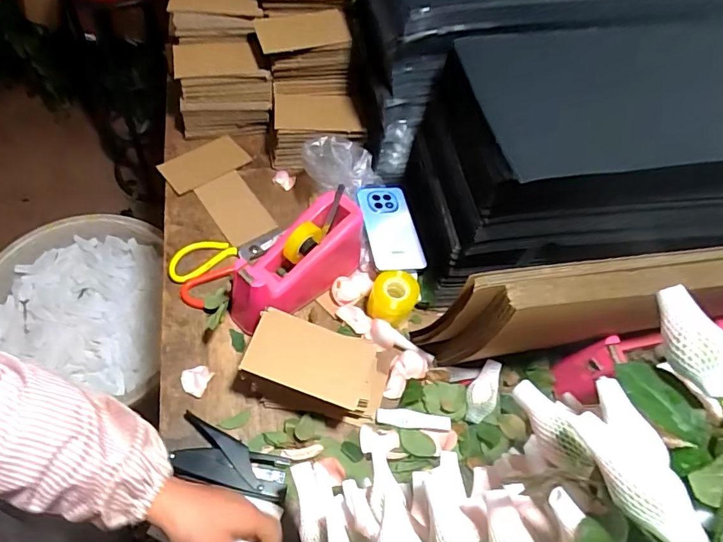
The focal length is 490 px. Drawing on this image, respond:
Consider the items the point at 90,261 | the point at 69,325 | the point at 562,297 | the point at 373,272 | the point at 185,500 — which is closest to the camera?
the point at 185,500

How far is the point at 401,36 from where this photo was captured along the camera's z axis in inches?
23.89

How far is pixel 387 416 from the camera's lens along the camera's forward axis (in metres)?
0.60

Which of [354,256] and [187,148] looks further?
[187,148]

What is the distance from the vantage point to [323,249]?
2.089 feet

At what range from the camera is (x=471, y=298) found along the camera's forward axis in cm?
51.8

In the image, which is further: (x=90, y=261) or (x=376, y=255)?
(x=90, y=261)

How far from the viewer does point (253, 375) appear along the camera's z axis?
20.98 inches

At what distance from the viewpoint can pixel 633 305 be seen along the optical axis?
551 millimetres

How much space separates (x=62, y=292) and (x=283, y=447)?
849 mm

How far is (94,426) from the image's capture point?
1.235 ft

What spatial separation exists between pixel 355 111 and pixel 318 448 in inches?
21.40

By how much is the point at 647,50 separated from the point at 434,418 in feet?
1.88

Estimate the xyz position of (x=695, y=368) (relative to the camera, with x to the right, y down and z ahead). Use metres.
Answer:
(0.221, 0.068, 0.365)

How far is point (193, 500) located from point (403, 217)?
1.637ft

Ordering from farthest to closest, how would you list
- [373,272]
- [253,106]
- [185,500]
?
[253,106], [373,272], [185,500]

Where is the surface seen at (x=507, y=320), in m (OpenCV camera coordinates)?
(0.140, 0.052, 0.508)

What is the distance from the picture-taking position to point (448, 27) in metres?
0.62

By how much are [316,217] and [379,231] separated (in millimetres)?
114

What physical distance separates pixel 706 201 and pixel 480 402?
335mm

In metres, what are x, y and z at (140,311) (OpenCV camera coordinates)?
(-0.546, 0.099, 1.118)

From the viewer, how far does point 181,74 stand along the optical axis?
730 millimetres
